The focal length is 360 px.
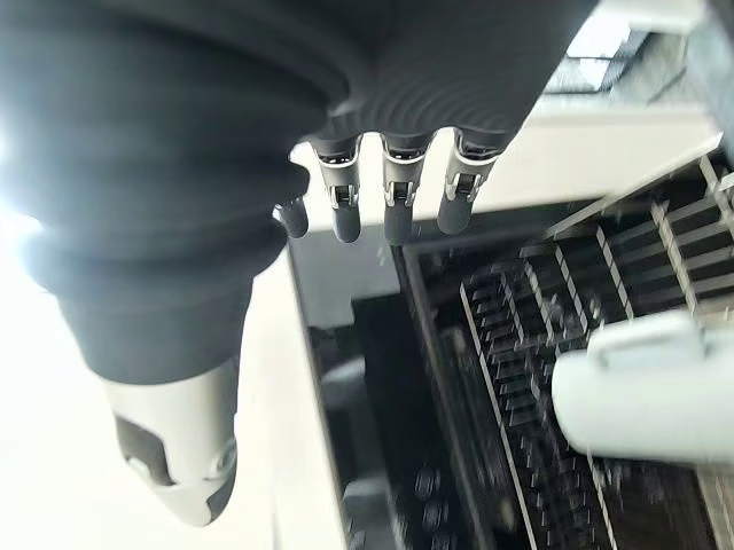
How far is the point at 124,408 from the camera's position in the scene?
0.063 meters

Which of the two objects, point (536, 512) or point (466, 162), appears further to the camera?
point (536, 512)

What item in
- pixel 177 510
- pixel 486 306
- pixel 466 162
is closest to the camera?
pixel 177 510

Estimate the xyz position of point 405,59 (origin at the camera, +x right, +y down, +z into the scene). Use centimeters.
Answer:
(0.8, -3.6, 5.5)

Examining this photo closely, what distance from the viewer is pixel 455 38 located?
52mm

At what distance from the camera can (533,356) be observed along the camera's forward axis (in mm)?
369

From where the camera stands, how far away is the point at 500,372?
14.10 inches

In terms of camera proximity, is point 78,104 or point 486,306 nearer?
point 78,104

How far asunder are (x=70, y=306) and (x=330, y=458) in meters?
0.234

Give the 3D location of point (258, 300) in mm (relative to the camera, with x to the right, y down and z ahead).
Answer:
(-68, 5, 268)

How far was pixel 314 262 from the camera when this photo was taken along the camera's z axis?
32.3cm

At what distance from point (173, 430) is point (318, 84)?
6.5 centimetres

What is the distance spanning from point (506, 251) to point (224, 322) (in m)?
0.374

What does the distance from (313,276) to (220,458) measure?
247mm

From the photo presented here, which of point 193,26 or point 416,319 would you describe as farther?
point 416,319

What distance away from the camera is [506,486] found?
33.9 cm

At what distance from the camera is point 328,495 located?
9.67 inches

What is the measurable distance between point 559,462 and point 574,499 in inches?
1.43

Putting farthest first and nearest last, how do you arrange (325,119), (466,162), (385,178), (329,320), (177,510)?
1. (329,320)
2. (385,178)
3. (466,162)
4. (177,510)
5. (325,119)

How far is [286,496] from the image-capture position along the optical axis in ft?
0.791

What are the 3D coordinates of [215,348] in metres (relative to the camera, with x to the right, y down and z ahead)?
(-0.023, 0.010, 0.063)

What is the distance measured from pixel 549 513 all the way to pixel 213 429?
39.2cm

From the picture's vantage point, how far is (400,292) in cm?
34.1
